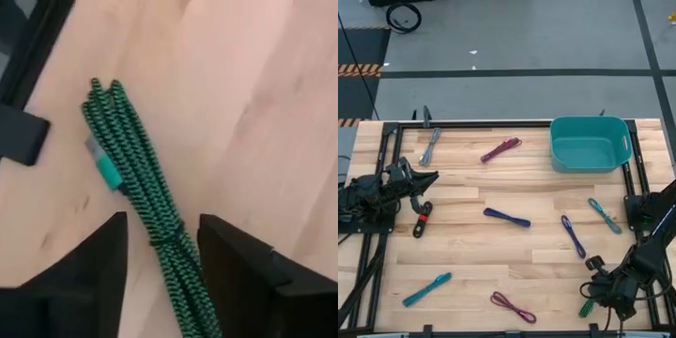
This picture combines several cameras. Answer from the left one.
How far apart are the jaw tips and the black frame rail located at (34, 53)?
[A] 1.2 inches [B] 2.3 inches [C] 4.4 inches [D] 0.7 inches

C

